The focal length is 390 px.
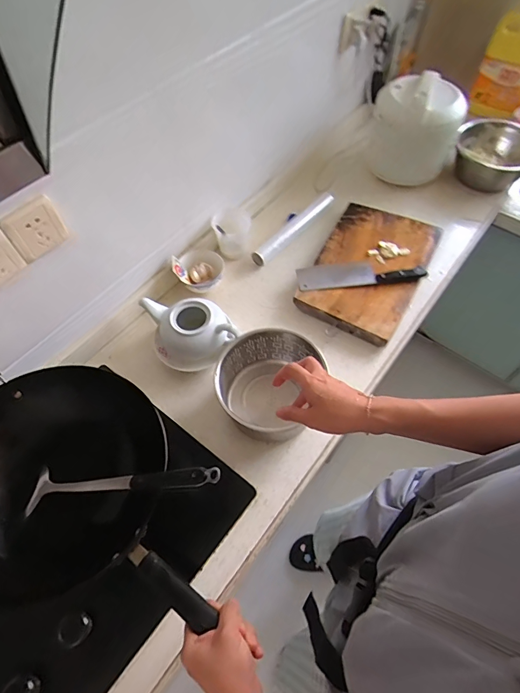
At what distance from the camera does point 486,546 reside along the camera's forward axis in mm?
257

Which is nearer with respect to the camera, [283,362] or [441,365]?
[283,362]

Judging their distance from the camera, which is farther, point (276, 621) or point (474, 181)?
point (276, 621)

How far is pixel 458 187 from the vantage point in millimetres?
1146

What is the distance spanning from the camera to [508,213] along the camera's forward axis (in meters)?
1.112

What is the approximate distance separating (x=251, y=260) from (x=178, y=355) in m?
0.339

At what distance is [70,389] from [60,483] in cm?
14.2

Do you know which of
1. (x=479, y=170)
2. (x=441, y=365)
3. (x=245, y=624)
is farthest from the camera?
(x=441, y=365)

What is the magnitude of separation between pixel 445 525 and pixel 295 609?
1.200 metres

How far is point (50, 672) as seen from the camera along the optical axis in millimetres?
648

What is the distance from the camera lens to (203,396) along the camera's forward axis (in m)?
0.816

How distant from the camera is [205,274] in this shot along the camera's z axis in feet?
3.153

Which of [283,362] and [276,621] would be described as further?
[276,621]

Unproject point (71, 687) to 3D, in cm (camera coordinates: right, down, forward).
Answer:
(-30.9, 56.0, 64.4)

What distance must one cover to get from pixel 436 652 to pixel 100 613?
25.19 inches

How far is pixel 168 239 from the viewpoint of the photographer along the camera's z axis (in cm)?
99.0

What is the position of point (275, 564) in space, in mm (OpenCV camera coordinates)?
(53, 733, 1317)

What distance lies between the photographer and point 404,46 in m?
1.190

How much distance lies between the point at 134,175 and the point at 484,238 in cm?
97.9

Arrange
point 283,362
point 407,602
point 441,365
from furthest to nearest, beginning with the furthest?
point 441,365, point 283,362, point 407,602

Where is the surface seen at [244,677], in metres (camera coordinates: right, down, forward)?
(-0.016, 0.343, 0.406)

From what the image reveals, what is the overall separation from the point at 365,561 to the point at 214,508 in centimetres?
33.6

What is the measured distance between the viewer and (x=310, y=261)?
1080mm
